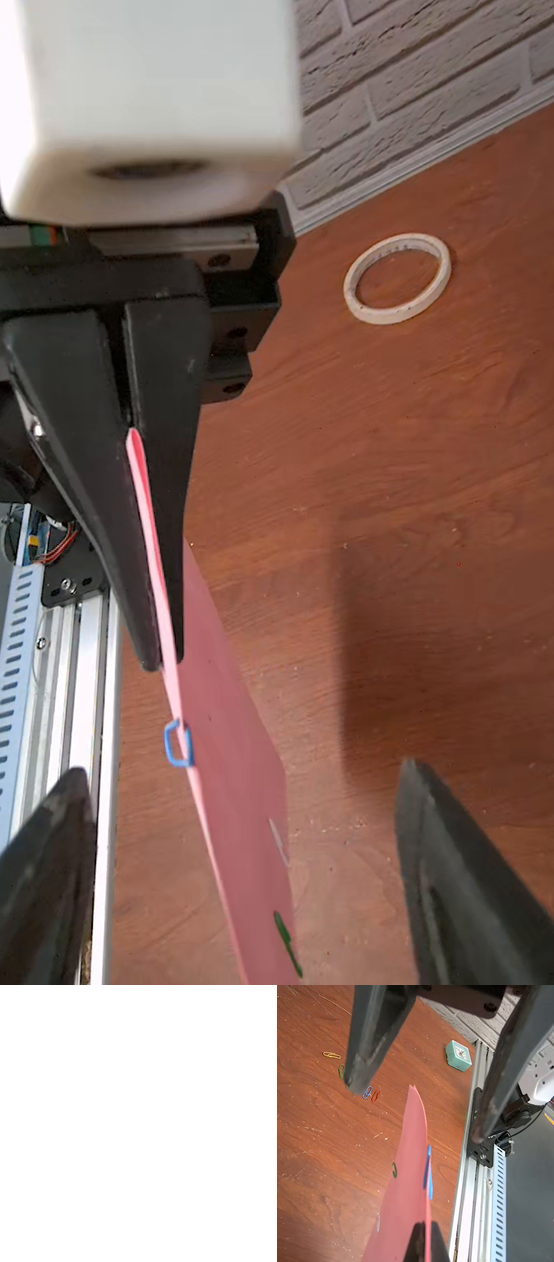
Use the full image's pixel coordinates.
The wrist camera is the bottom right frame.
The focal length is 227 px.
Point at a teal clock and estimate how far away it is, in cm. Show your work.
Position in the image: (458, 1055)
Endpoints: (445, 1049), (471, 1063)
Size in the image = sqrt((471 - 445)**2 + (1063 - 1049)**2) = 30 px
True size ~ 7.5 cm
Depth = focal length * true size / size in the image = 227 * 7.5 / 30 = 56.8 cm
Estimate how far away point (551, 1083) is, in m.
0.40
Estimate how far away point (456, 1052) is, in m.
0.56
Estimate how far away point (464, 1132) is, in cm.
49.3
